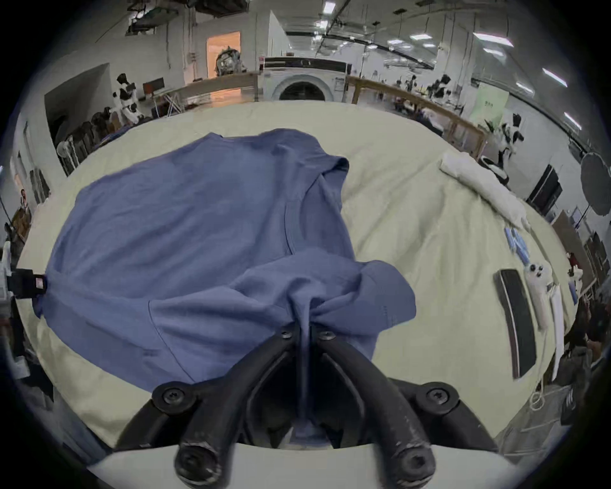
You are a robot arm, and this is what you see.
depth from camera for the spot at x=187, y=339
Reply in plain English.
Around 0.153m.
depth from camera for the spot at x=425, y=243
Reply in plain English.
Around 0.185m.
depth from camera for the spot at x=274, y=101
Reply in plain English.
Around 0.621m.
depth from camera for the spot at x=410, y=234
Reply in plain English.
Around 0.193m.
depth from camera for the spot at x=442, y=286
Reply in plain English.
Around 0.155m.
depth from camera for the spot at x=213, y=233
Reply in plain English.
Around 0.230m.
Please report the distance between the lens and the spot at x=205, y=97. Reply in plain English.
It's roughly 4.041m from the lens.
